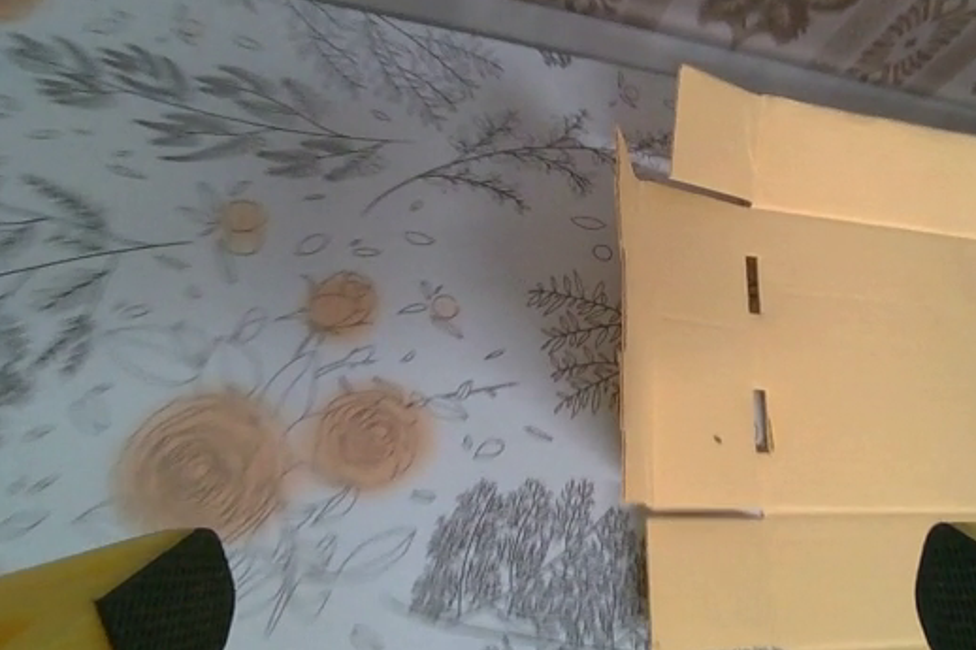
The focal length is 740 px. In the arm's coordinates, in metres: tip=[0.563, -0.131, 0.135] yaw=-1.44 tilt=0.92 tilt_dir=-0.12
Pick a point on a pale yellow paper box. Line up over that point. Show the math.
Pale yellow paper box: pixel (890, 330)
Going straight down, the gripper lands at: (442, 594)
Gap right in the image ≈ 0.155 m
Gap up in the image ≈ 0.087 m
Image right, in the arm's axes = (cos(yaw), sin(yaw)) = (cos(-1.44), sin(-1.44)) = (0.130, -0.991)
Image up, in the arm's axes = (-sin(yaw), cos(yaw)) = (0.991, 0.130)
Move = gap right × image right + gap up × image up = 0.155 × (0.130, -0.991) + 0.087 × (0.991, 0.130) = (0.106, -0.142) m
Target = tip + move = (0.563, -0.131) + (0.106, -0.142) = (0.669, -0.273) m
Distance to move = √(0.106² + (-0.142)²) = 0.177 m
Already lined up (within 0.02 m)? 0.177 ≥ 0.02, so no
